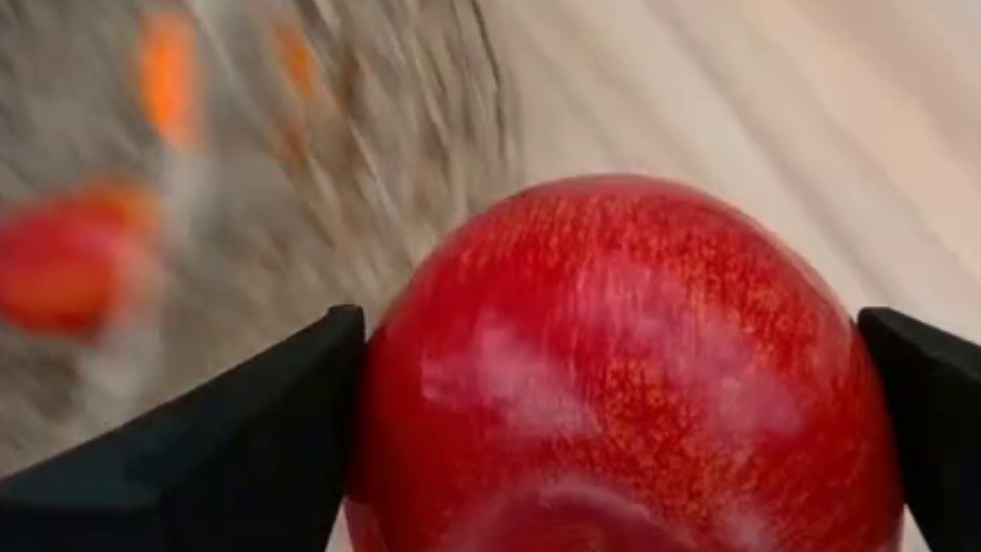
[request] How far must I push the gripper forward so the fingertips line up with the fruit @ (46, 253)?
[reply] 17.4 cm.
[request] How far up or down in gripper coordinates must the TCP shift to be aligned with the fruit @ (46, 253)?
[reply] Down 6.5 cm.
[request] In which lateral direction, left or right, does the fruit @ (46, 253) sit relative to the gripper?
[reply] Left.
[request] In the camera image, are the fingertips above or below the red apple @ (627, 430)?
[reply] Above.
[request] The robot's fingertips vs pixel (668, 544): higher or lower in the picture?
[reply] Higher.
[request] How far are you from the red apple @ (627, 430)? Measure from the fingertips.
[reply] 3.3 cm.
